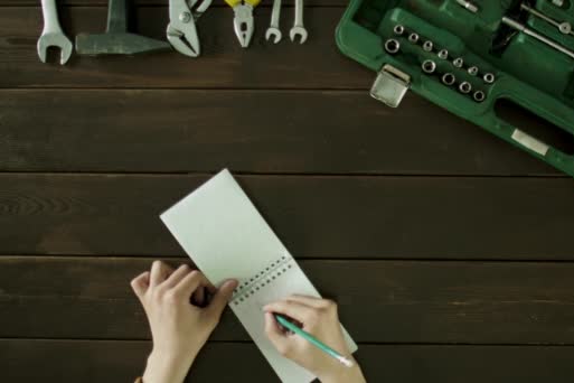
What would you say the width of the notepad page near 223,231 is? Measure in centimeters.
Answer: 11.1
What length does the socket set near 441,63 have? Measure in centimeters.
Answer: 14.2
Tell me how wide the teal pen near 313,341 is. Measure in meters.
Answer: 0.007
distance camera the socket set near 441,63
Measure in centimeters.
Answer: 106.5
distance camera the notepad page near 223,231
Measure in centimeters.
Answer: 108.6
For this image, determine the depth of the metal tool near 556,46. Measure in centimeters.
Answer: 105.1
